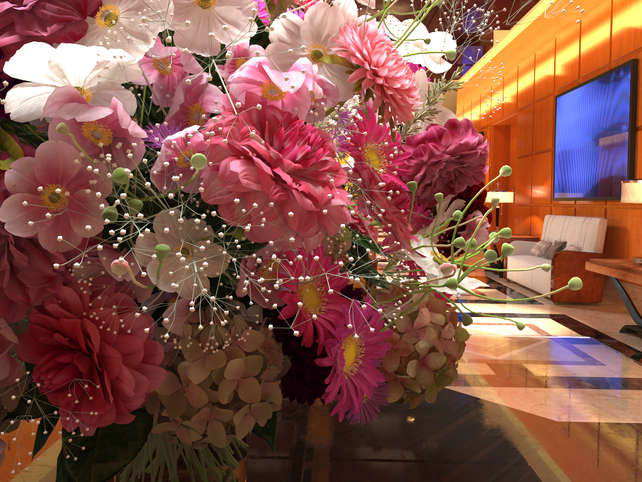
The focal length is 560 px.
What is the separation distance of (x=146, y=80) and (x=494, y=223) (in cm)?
1129

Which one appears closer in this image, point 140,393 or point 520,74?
point 140,393

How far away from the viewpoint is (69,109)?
12.6 inches

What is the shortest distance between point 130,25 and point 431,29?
7253mm

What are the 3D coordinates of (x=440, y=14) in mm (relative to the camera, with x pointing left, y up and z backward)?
(-1402, 2392, -6521)

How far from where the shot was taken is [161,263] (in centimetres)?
33

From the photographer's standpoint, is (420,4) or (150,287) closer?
(150,287)

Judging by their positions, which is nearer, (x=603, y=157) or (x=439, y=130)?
(x=439, y=130)

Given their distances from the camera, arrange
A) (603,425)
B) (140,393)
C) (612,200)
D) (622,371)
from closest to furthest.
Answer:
(140,393)
(603,425)
(622,371)
(612,200)

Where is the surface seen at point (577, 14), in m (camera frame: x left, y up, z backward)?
(-3.34, 2.66, -7.22)

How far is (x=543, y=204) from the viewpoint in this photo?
8.26 m

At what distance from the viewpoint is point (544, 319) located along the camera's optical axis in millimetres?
5182

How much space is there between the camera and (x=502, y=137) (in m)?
11.0

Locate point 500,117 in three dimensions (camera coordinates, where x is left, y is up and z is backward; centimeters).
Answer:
(-337, 191, -1042)

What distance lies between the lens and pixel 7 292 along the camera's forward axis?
37 centimetres

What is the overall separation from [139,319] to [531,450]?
0.58 meters

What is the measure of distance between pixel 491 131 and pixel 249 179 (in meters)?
11.5

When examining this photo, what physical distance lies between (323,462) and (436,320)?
0.97 ft

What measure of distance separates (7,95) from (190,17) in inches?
5.2

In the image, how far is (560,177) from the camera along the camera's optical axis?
7503mm

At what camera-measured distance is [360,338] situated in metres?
0.42

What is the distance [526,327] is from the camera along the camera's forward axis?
485 cm

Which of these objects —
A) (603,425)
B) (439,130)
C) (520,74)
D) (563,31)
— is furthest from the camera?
(520,74)
